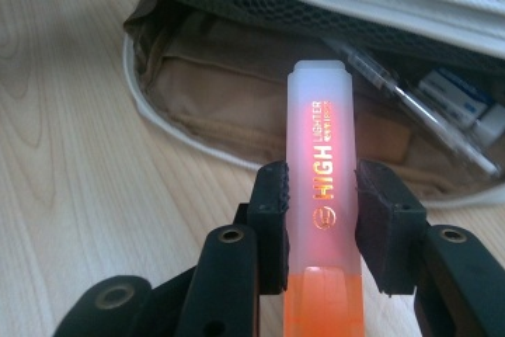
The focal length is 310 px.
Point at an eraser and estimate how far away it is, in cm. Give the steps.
Location: (494, 122)
Edges: (483, 115), (501, 133)
Size in the image = √((501 − 483)² + (133 − 115)²) = 25 px
True size ≈ 1.1 cm
Distance from the camera = focal length × true size ÷ size in the image = 310 × 1.1 ÷ 25 = 13.6 cm
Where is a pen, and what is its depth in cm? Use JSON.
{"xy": [421, 106], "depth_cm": 14.2}
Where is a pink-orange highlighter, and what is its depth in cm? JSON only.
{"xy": [317, 174], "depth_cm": 9.1}
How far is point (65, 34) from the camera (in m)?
0.198
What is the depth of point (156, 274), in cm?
13.6
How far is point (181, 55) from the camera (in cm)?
17.2
